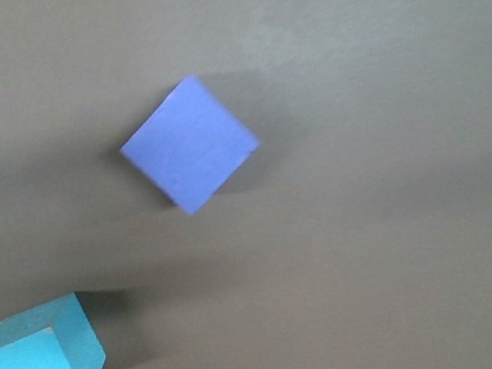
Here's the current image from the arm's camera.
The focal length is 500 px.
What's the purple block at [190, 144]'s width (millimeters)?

Something like 59mm.

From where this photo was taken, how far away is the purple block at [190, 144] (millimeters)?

That's 293mm.

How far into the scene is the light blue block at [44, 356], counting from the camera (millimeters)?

I'd estimate 315mm.

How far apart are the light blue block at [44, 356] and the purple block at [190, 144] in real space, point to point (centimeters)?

Somewhere around 16.4cm.

